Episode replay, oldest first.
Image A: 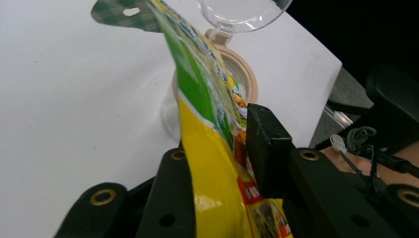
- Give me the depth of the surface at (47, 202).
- 7.7 inches
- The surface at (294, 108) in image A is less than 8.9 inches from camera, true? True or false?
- false
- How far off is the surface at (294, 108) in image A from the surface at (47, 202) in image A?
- 13.1 inches
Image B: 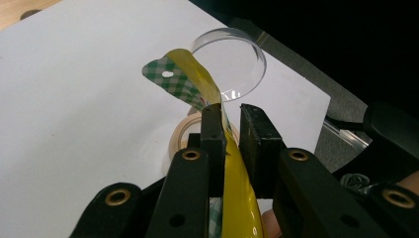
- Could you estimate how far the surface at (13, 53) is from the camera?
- 11.7 inches
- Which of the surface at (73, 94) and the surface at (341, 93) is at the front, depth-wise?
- the surface at (73, 94)
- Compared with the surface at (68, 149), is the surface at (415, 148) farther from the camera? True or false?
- true
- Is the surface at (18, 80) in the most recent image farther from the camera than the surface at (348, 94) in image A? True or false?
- false
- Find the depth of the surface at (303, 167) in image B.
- 2.7 inches
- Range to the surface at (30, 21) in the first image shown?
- 9.5 inches
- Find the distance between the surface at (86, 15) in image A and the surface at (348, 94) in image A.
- 64.2 inches
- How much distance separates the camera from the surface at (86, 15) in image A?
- 10.5 inches
